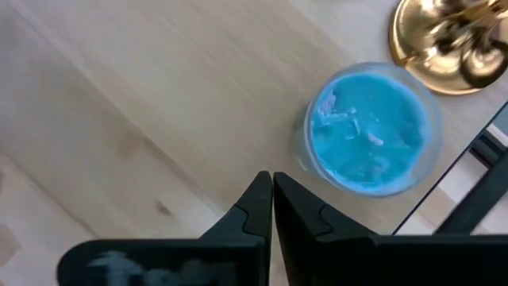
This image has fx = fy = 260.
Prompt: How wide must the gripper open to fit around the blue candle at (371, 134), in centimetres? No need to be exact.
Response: Approx. 5 centimetres.

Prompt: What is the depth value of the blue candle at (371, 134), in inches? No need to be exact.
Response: Approx. 4 inches.

